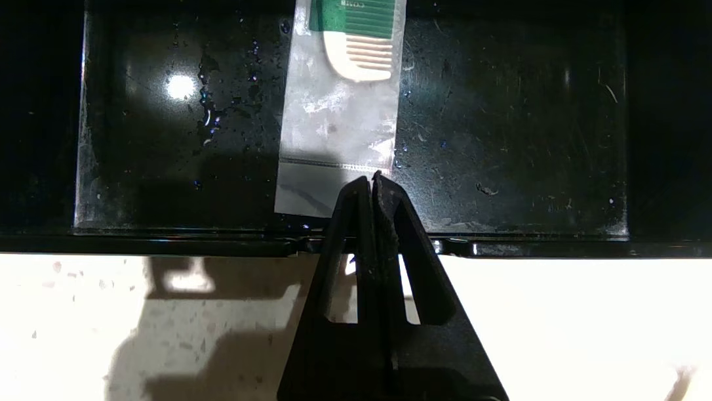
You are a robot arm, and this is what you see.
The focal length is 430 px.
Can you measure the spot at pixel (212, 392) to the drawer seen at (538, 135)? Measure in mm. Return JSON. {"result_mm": 165}
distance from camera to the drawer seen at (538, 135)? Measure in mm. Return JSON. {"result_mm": 180}
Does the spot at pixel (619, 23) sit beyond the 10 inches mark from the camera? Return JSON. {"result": false}
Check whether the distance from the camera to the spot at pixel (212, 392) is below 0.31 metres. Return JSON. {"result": true}
